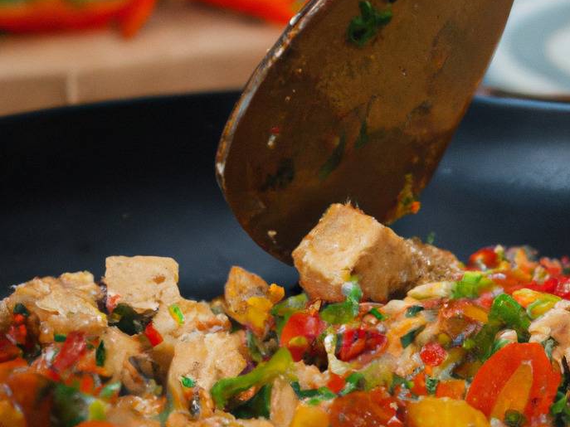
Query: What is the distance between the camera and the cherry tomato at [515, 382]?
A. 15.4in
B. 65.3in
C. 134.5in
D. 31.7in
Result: A
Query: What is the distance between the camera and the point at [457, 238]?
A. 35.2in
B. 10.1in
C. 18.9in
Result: C
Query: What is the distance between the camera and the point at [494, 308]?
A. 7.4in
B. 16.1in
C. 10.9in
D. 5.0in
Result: B
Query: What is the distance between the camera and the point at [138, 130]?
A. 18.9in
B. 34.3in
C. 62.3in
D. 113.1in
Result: A
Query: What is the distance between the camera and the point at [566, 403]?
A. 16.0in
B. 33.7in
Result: A
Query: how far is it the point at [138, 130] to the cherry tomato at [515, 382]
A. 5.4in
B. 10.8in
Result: A
